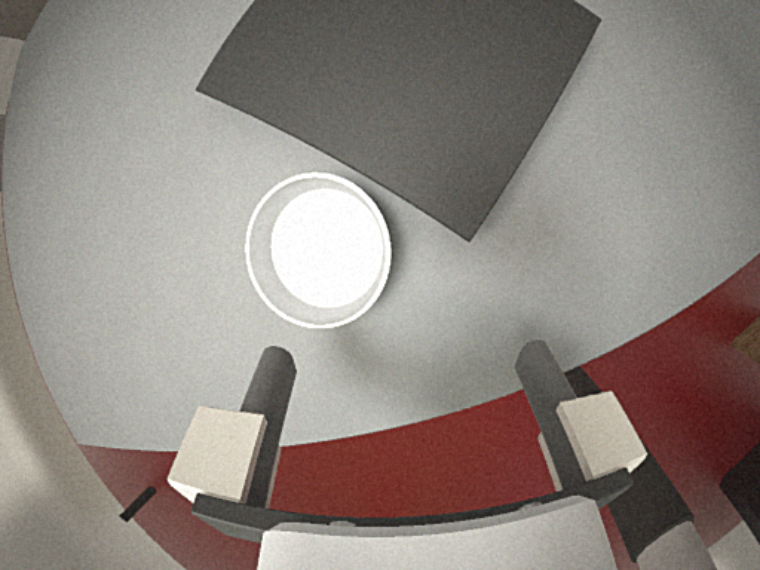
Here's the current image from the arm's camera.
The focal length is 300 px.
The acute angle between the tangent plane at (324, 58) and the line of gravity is 90°.
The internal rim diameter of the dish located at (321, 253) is 7cm.
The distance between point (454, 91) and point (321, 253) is 9cm.
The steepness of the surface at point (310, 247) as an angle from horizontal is 0°.
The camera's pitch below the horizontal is 74°.
